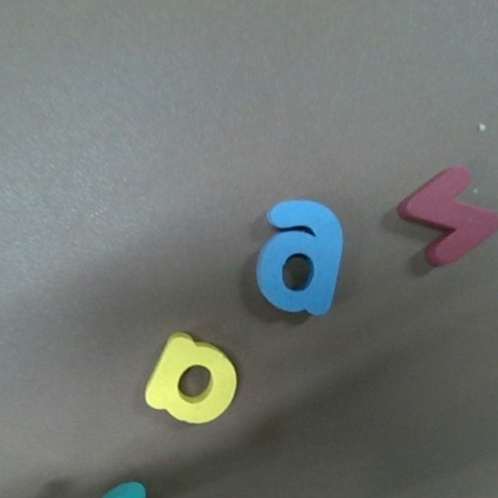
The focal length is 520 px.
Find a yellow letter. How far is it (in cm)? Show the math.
Pixel: (185, 352)
Opposite edges: (157, 365), (232, 399)
Size in the image = √((232 − 157)² + (399 − 365)²) = 82 px
Physical size ≈ 2.6 cm
Distance from the camera = focal length × physical size ÷ size in the image = 520 × 2.6 ÷ 82 = 16.5 cm
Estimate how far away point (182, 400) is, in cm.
16.1
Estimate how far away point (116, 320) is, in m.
0.162
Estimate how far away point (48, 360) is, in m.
0.162
